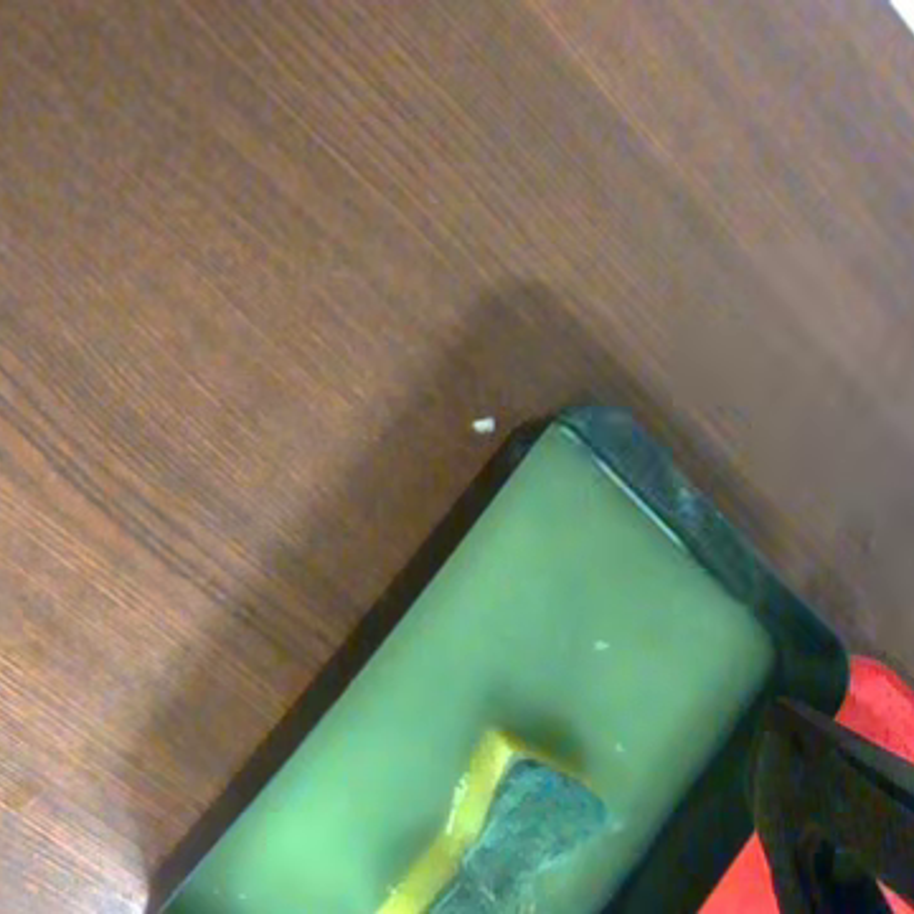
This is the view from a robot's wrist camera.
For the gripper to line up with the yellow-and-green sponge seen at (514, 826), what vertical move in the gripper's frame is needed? Offset is 202 mm down.
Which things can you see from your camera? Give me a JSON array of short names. ["wood-grain surface", "green tray", "yellow and green sponge", "red object", "black gripper finger", "small white crumb"]
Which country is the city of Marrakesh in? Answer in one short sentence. Marrakesh is in Morocco.
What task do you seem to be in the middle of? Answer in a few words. Possibly handling a tray or sponge
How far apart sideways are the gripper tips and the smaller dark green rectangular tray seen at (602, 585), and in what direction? Probably 110 mm to the right.
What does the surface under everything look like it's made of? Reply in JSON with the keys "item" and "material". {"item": "tabletop", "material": "wood or wood-look laminate"}
